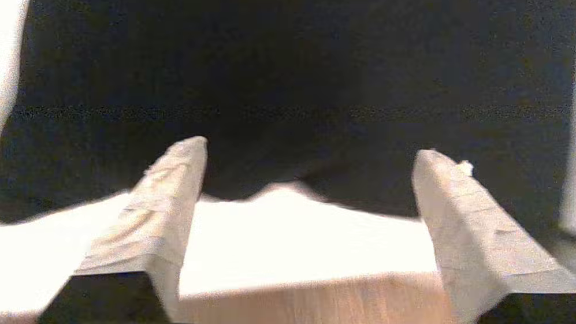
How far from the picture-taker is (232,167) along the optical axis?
0.982 feet

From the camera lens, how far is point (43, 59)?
0.930ft

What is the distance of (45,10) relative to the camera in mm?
285

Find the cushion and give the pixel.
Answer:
(298, 60)

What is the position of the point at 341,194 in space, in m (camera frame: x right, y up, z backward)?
(0.045, -0.028, -0.321)

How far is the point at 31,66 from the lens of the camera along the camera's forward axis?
28.0 cm

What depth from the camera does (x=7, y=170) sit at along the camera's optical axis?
0.26m

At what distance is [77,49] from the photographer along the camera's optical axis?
28.9 centimetres

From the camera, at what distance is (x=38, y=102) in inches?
10.98

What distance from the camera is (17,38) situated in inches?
10.99
